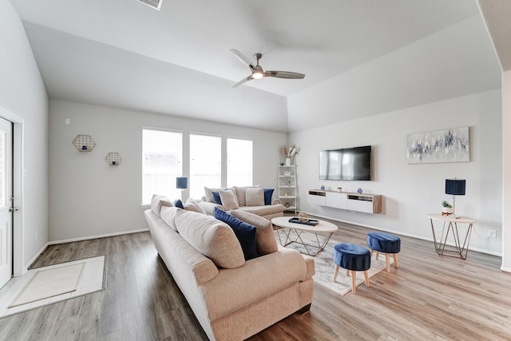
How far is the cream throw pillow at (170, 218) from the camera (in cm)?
244.9
